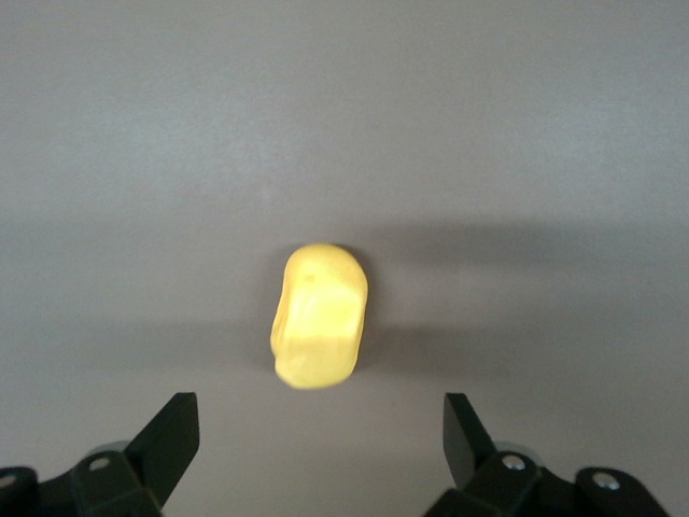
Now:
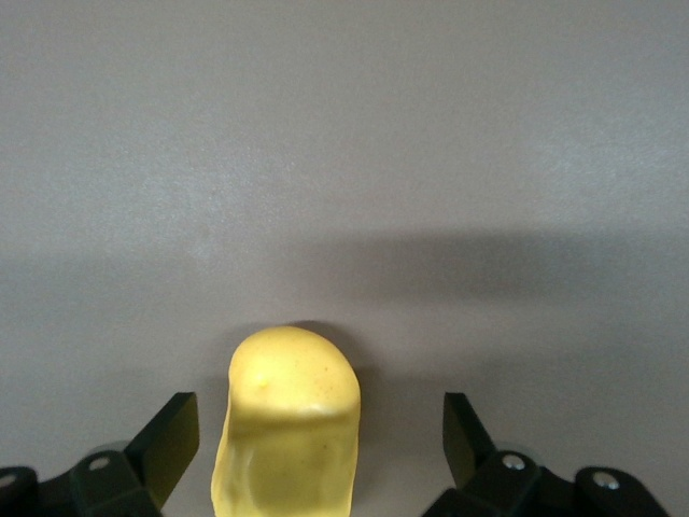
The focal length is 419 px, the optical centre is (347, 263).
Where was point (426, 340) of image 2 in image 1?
[413, 262]
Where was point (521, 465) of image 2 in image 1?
on the gripper
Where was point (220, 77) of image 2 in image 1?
[284, 74]
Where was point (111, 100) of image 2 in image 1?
[208, 85]
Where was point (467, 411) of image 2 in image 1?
on the gripper
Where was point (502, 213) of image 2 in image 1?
[468, 179]
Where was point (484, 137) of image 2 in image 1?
[461, 127]
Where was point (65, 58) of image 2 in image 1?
[177, 54]
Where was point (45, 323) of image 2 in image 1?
[156, 237]
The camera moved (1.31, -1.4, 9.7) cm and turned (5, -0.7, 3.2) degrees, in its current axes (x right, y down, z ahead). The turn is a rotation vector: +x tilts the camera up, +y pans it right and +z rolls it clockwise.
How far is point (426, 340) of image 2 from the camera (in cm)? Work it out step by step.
Same point in image 1: (413, 262)
Lens distortion: small
Without the rotation = (413, 262) rotated by (-5, 0.7, -3.2) degrees = (419, 295)
Parallax in y = 295 - 340 = -45 px
Pixels from centre = 295 - 263 = 32 px
Depth = (focal length × move down - pixels from centre × move ahead) / parallax = (419 × (-1.4) - 32 × 9.7) / (-45) = (-586.6 - 310.4) / (-45) = -897 / (-45) = 19.9 cm
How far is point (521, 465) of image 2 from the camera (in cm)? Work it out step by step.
Same point in image 1: it moves with the camera, so can't triangulate
Estimated depth ≈ 10.3 cm
